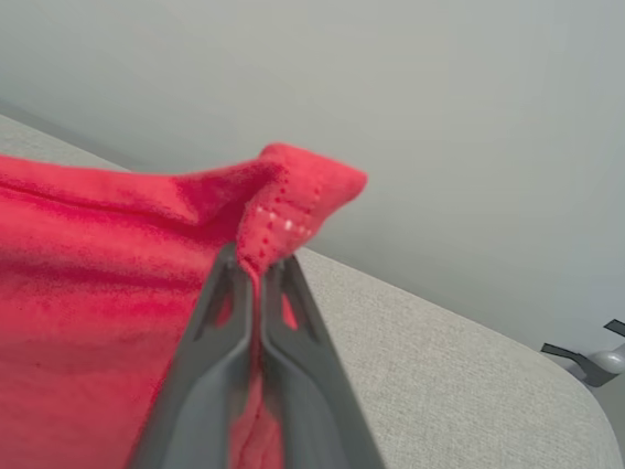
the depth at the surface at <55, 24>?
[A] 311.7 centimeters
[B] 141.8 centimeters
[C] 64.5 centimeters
C
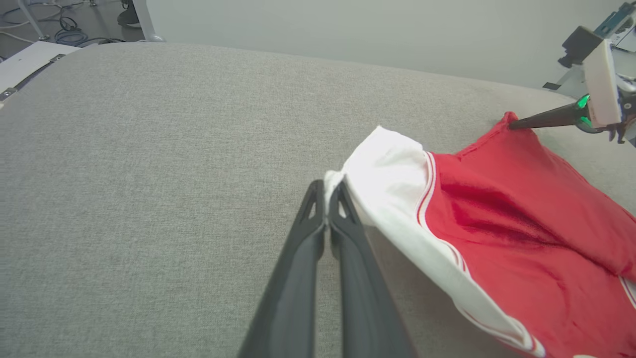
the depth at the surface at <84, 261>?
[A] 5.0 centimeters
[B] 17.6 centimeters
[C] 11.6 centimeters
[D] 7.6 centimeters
B
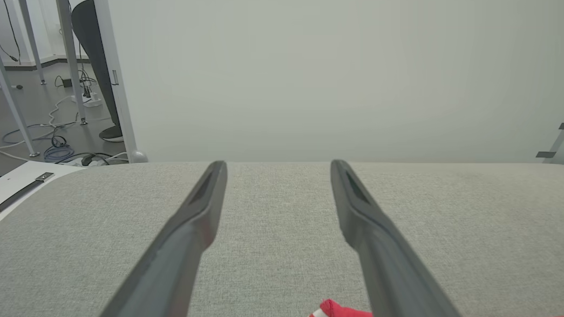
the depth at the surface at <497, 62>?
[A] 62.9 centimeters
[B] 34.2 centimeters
A
